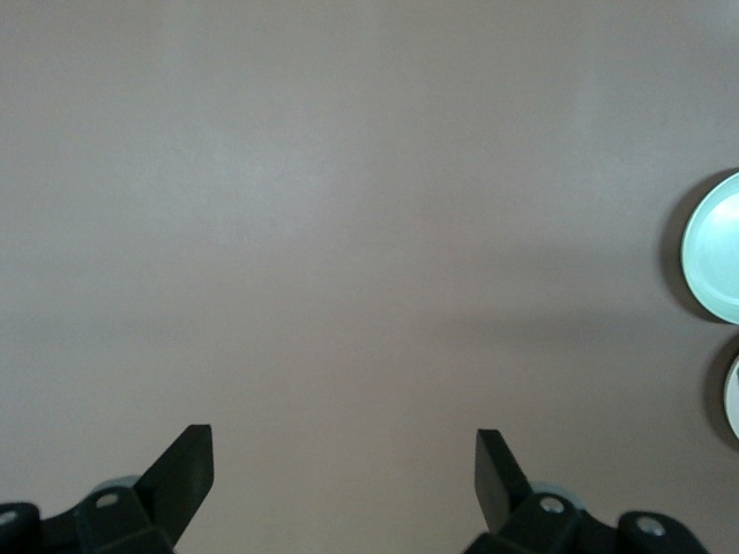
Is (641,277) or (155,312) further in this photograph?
(155,312)

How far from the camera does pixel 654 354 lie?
1.924ft

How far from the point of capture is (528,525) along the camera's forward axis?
9.7 centimetres

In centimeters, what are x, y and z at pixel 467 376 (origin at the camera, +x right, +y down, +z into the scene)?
(12.7, 12.9, 60.6)

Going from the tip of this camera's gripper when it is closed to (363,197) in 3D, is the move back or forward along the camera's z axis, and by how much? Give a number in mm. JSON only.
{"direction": "forward", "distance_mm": 415}

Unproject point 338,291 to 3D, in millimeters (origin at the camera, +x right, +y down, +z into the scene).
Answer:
(-46, 13, 599)

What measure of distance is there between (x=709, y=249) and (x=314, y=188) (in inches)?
19.79

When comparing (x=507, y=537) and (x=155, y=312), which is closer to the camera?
(x=507, y=537)

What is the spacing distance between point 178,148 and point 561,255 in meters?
0.518

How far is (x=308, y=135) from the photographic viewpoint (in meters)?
0.571

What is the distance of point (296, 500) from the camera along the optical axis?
649 millimetres

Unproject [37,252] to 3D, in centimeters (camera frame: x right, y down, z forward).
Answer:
(-46.6, -4.1, 61.5)

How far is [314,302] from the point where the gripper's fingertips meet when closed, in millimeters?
446

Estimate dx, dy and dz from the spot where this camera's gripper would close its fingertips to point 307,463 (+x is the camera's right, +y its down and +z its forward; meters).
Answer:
(-0.083, 0.198, 0.475)

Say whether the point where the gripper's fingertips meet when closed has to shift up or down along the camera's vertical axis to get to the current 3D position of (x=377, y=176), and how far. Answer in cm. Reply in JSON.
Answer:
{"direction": "up", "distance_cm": 19.8}

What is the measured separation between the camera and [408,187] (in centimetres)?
57.3

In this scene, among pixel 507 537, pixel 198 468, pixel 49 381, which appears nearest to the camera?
pixel 507 537

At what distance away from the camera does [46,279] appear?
0.621m

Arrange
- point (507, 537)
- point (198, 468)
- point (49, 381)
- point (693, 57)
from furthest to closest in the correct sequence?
point (49, 381), point (693, 57), point (198, 468), point (507, 537)

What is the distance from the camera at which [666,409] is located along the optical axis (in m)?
0.596

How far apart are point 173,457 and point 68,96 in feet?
2.099

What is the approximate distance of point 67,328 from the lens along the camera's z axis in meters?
0.630

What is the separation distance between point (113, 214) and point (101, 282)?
97 millimetres

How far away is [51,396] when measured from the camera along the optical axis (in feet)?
2.124

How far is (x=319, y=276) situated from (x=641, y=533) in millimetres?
524

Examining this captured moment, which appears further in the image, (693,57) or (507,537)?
(693,57)

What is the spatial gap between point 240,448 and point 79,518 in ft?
1.928
